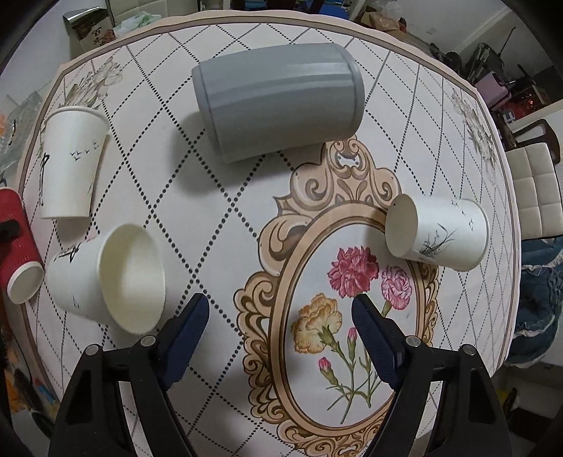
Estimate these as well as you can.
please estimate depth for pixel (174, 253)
15.2 cm
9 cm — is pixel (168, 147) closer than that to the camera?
Nope
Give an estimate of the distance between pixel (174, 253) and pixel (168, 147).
9.0 cm
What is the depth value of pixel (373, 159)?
18.5 cm
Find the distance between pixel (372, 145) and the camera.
18.6 cm
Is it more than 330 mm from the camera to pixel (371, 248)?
Nope
